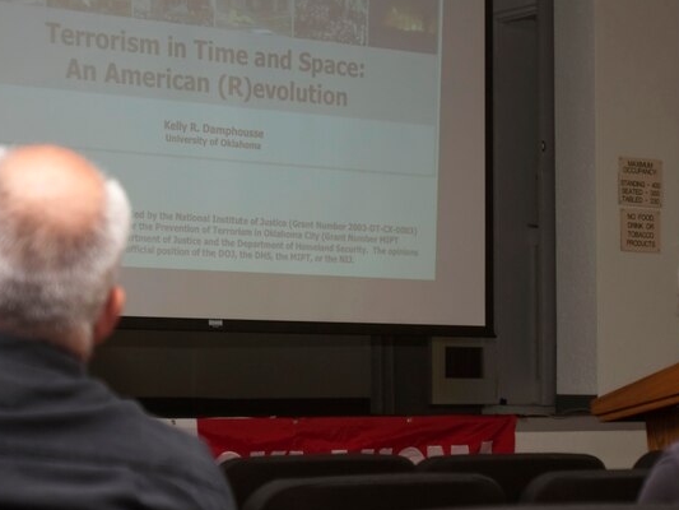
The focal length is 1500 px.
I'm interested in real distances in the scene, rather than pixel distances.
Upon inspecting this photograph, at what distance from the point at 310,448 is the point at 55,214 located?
165 inches

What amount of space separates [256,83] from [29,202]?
160 inches

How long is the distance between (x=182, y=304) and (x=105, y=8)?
1040 mm

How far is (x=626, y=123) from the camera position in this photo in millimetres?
6594

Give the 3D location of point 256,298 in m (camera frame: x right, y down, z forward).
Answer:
(-0.29, 0.16, 5.30)

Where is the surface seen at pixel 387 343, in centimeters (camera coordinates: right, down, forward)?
(26, 48, 819)

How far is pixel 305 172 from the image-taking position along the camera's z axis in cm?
545

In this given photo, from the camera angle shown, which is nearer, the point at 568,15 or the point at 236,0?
the point at 236,0

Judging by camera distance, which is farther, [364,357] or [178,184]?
[364,357]

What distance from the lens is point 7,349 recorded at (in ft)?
4.36

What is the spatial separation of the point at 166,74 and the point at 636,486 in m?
3.33

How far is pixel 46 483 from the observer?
4.20 ft

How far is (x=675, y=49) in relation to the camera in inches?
267

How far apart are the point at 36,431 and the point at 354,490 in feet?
2.26

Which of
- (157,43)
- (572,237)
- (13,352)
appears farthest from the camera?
(572,237)

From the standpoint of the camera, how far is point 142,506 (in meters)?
1.34

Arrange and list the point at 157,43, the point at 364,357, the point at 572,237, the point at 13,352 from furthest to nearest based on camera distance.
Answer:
the point at 364,357 → the point at 572,237 → the point at 157,43 → the point at 13,352

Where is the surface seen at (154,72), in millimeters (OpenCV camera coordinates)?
(-637, -630, 5153)

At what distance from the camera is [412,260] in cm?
566

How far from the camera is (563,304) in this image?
661cm

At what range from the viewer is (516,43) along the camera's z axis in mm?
7415

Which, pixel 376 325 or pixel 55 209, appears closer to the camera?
pixel 55 209

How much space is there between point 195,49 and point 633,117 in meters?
2.26
